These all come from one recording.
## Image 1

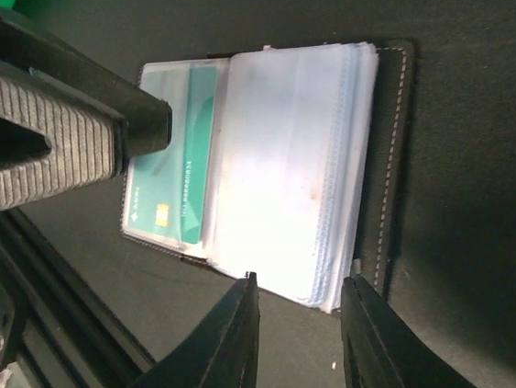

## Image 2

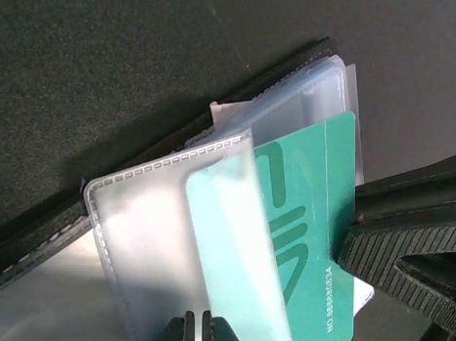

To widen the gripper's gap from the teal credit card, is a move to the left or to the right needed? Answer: Left.
